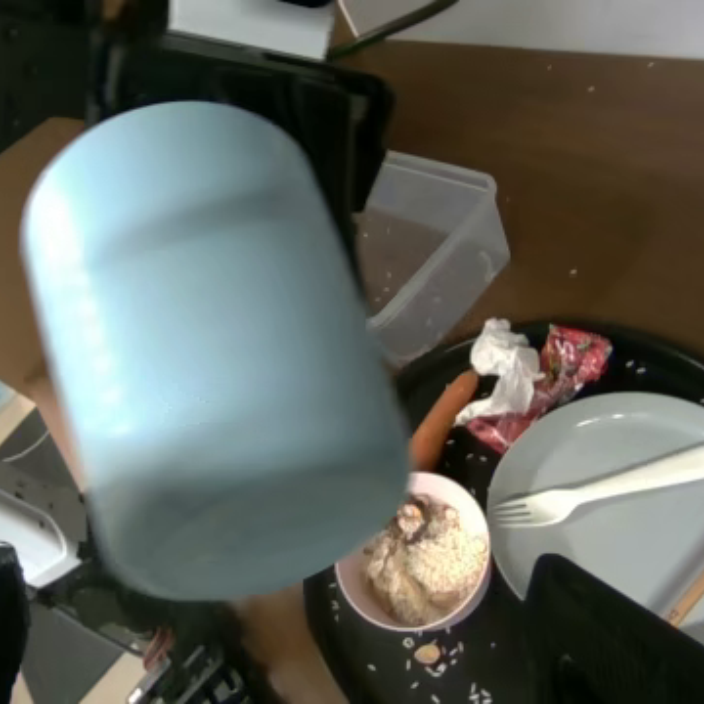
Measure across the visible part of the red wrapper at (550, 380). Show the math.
True size: about 12.5 cm
Opposite edges: (493, 447), (591, 332)
Apparent size = sqrt((591 - 493)^2 + (447 - 332)^2) = 151 px
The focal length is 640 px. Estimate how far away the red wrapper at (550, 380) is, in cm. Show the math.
Depth = focal length * true size / apparent size = 640 * 12.5 / 151 = 53.0 cm
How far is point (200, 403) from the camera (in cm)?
10.0
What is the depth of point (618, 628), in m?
0.070
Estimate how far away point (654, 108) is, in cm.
64.9
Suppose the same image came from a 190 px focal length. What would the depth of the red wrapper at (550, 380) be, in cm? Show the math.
Depth = focal length * true size / apparent size = 190 * 12.5 / 151 = 15.7 cm
